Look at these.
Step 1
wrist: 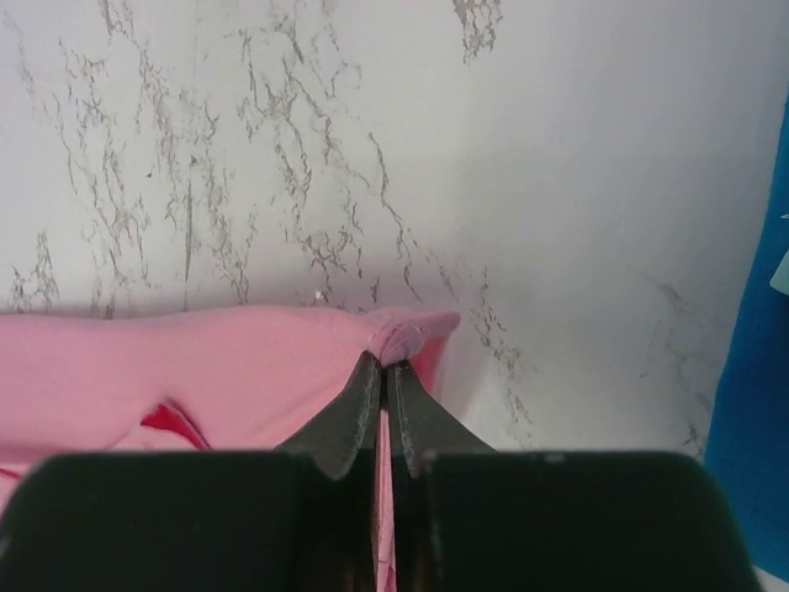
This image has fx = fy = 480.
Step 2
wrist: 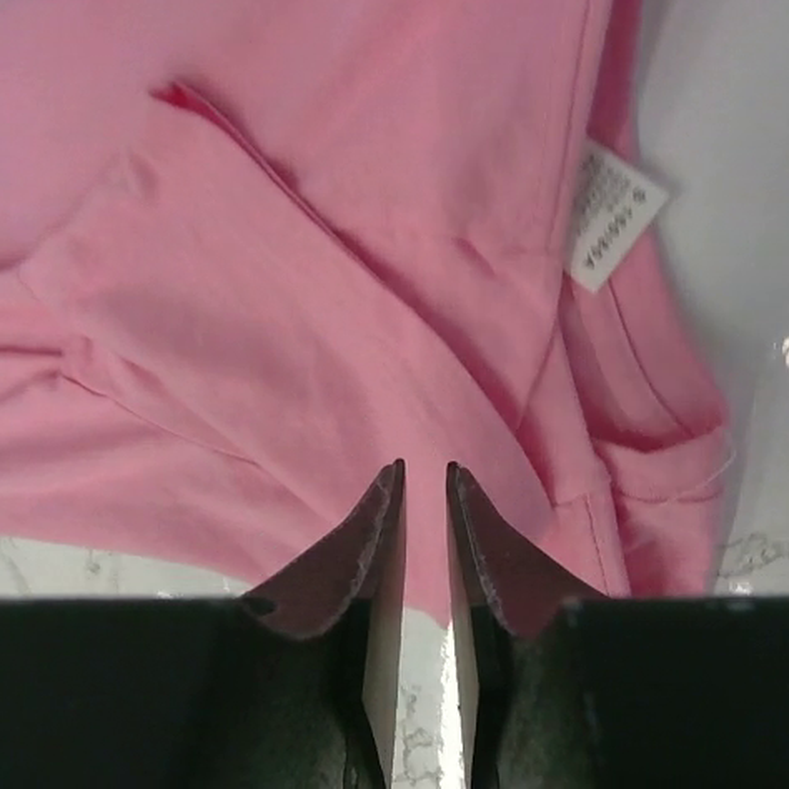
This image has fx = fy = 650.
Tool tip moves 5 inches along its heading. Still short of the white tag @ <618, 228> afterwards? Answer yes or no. No.
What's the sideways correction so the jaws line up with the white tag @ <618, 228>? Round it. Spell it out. Right by two inches.
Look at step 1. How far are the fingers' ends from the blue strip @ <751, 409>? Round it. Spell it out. Four inches.
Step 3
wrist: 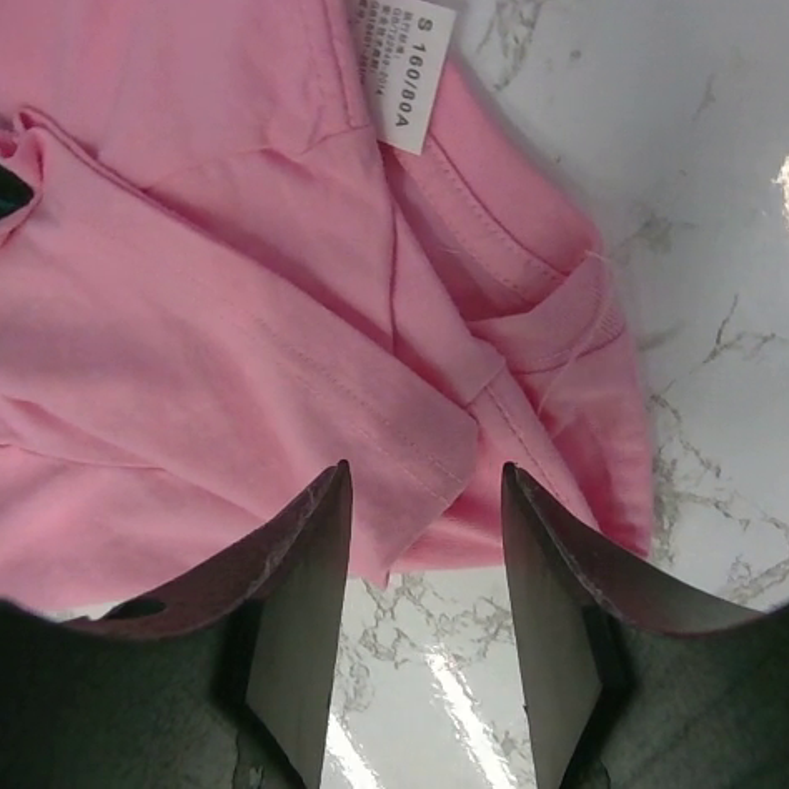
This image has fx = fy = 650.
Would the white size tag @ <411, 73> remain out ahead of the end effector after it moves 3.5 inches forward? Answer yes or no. No.
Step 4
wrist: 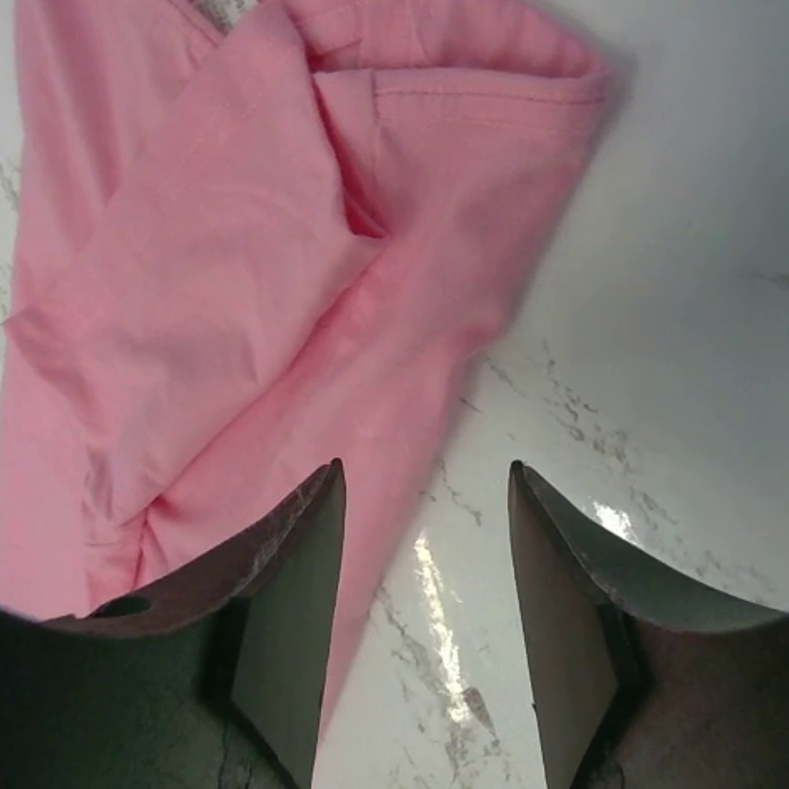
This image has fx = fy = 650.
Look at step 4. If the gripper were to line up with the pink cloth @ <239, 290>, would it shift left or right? Left.
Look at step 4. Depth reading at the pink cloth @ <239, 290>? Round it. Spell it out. Eight inches.
